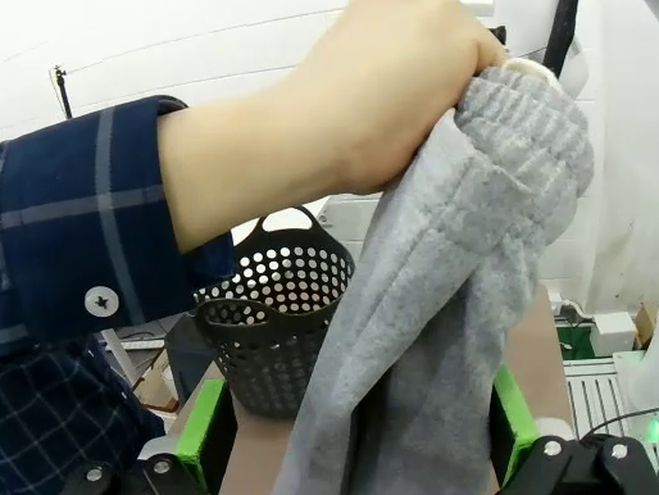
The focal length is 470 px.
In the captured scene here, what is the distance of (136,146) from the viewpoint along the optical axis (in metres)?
0.153

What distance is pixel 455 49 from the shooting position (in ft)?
0.524

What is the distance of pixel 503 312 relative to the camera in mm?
134

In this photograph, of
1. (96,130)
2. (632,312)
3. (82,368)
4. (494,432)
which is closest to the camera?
(494,432)

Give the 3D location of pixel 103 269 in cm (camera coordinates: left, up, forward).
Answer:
(8.4, -0.9, 15.9)

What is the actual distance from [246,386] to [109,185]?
1.652ft

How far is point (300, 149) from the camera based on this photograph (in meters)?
0.159

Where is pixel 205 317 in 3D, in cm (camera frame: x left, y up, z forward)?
(15.8, -9.0, 57.6)

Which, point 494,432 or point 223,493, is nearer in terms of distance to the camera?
point 494,432

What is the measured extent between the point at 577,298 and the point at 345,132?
1910mm

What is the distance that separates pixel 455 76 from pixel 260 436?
0.588m

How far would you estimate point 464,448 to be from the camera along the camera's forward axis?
143 millimetres

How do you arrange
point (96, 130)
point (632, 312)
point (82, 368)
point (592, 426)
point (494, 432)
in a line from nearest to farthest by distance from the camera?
point (494, 432)
point (96, 130)
point (82, 368)
point (592, 426)
point (632, 312)

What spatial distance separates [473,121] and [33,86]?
8.109 feet

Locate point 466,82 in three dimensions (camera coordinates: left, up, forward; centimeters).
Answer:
(-5.2, 6.1, 16.1)

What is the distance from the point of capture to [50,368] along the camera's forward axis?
482mm

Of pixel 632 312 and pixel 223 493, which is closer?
pixel 223 493

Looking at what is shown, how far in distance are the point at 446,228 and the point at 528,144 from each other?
40 millimetres

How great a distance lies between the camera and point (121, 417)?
0.583 metres

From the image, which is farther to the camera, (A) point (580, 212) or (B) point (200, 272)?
(A) point (580, 212)

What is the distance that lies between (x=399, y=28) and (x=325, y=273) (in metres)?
0.569

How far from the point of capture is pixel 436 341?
0.146 meters

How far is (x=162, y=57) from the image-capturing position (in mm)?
1714
